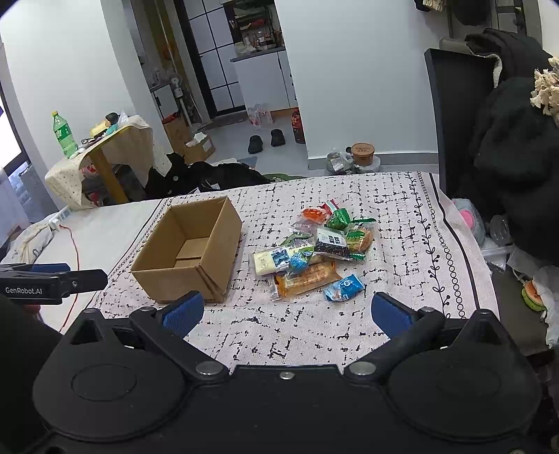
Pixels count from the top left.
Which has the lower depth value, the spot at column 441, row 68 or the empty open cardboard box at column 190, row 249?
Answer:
the spot at column 441, row 68
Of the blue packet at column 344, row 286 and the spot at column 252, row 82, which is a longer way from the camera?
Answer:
the spot at column 252, row 82
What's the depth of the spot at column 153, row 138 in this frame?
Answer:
1.095 m
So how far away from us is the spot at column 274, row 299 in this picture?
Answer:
0.420 m
